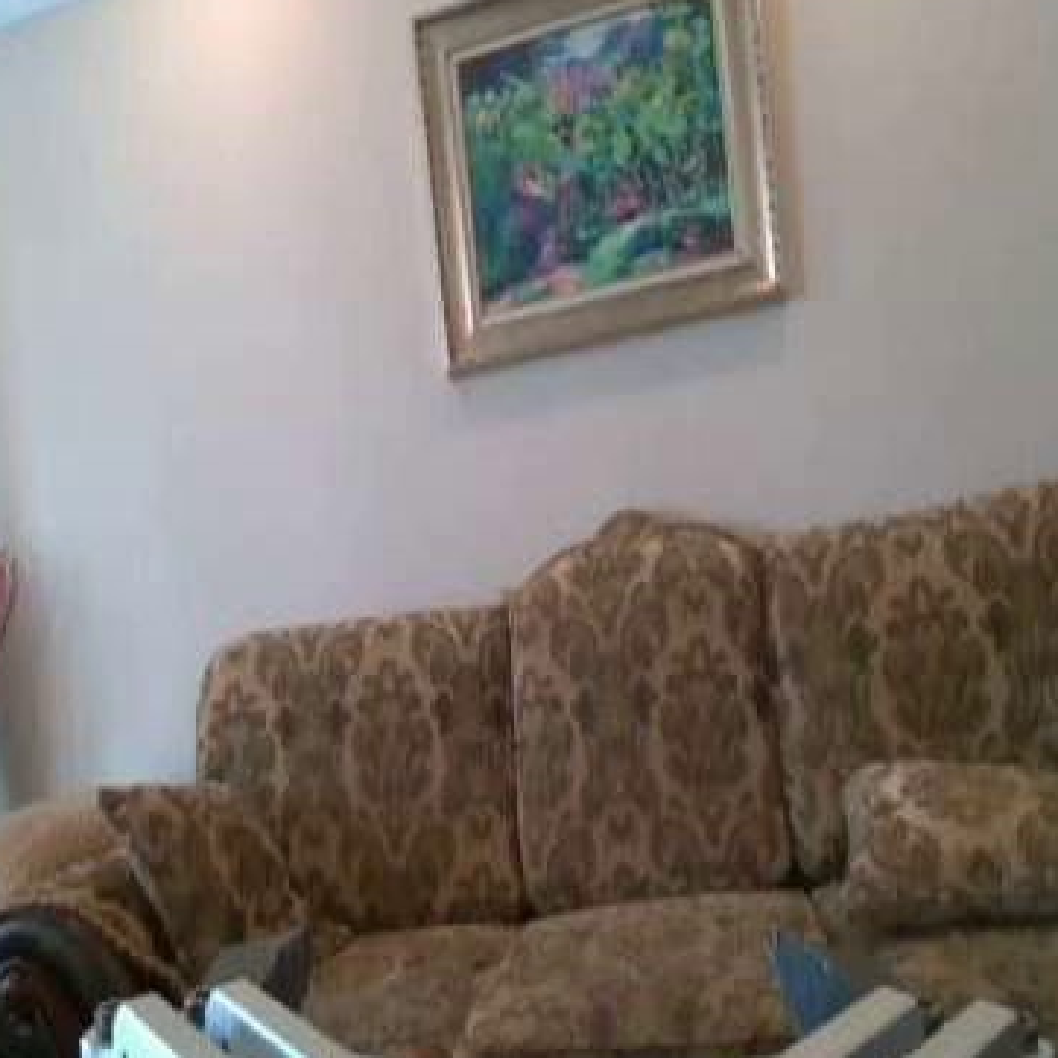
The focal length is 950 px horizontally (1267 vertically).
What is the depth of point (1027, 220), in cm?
202.0
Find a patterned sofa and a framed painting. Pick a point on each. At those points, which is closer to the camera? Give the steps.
Patterned sofa: at (708, 778), depth ≈ 187.2 cm
Framed painting: at (600, 138), depth ≈ 220.5 cm
Comparison: 187.2 < 220.5
Closer: patterned sofa
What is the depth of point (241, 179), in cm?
242.0
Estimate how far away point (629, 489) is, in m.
2.233
